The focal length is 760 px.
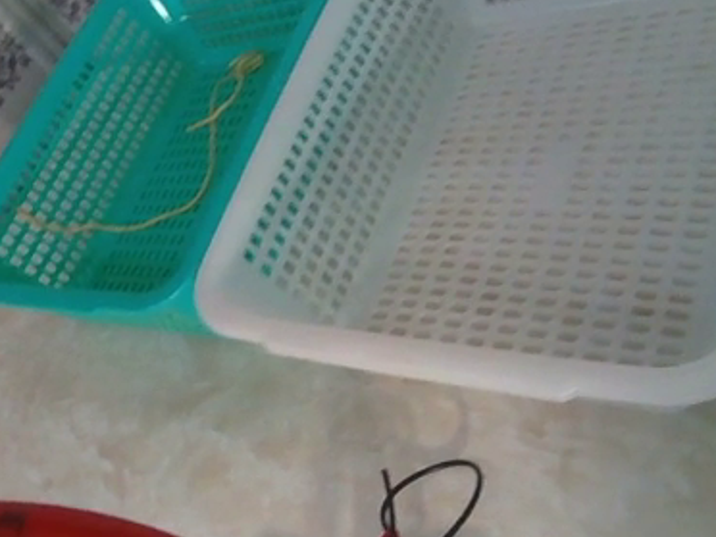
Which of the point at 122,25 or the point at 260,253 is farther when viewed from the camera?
the point at 122,25

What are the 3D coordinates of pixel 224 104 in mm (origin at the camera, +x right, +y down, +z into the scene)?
(-114, -139, 646)

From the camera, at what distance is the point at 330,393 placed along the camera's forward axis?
0.449m

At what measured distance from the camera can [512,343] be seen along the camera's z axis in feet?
1.344

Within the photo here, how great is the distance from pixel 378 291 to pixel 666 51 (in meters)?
0.221

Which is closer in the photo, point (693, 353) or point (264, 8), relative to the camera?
point (693, 353)

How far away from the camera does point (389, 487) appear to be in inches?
15.60

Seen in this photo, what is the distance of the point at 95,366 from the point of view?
21.78 inches

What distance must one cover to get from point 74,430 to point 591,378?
388 mm

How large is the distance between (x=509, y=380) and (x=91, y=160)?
45.8cm

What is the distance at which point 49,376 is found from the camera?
57.0 cm

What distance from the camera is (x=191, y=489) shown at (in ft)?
1.482

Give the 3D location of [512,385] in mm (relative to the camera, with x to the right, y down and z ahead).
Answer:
(57, 44, 289)

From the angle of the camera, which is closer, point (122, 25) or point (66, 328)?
point (66, 328)

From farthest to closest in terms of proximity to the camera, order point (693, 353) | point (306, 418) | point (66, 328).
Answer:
point (66, 328), point (306, 418), point (693, 353)

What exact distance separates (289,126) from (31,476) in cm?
31.2

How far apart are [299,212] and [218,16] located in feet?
1.023

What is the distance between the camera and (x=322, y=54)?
466 millimetres

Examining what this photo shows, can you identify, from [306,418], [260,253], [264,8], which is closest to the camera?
[260,253]

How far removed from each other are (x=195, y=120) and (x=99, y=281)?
0.171 m

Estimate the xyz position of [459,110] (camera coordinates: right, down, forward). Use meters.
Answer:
(0.066, -0.105, 0.523)

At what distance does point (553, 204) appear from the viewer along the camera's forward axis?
0.449 m

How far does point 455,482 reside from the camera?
1.269 ft
